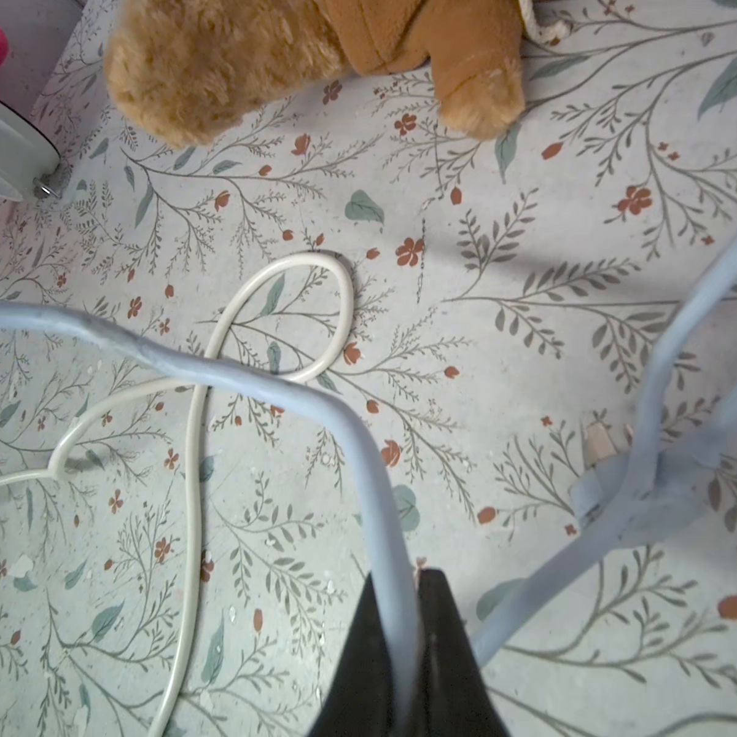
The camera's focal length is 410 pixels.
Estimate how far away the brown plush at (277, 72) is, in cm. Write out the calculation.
True size: about 19.9 cm
Edges: (105, 72), (521, 72)
Size in the image = 521 - 105 = 416 px
Distance = focal length * true size / size in the image = 410 * 19.9 / 416 = 19.6 cm
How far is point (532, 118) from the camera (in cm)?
21.5
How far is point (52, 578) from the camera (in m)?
0.287
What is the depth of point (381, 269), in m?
0.233
